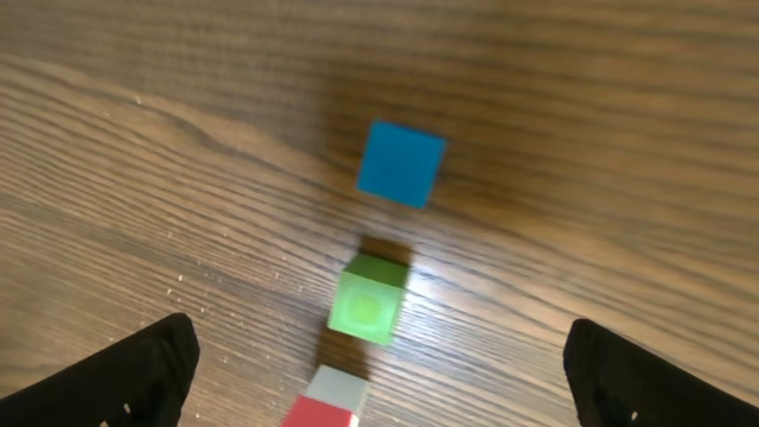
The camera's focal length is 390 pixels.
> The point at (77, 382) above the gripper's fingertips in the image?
no
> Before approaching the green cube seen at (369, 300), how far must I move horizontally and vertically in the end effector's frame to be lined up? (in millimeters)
left: 4 mm, down: 29 mm
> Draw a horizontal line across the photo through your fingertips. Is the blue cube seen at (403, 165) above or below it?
above
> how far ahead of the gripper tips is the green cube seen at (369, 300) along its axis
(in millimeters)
47 mm
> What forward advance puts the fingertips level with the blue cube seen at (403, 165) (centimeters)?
6.2 cm
